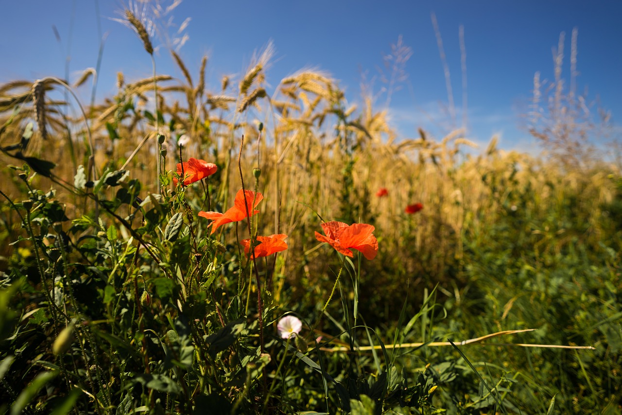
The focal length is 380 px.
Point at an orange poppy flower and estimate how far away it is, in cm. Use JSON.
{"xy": [235, 209], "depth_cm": 44.1}
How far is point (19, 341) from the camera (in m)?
0.471
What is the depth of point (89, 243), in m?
0.551
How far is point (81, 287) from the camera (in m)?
0.514
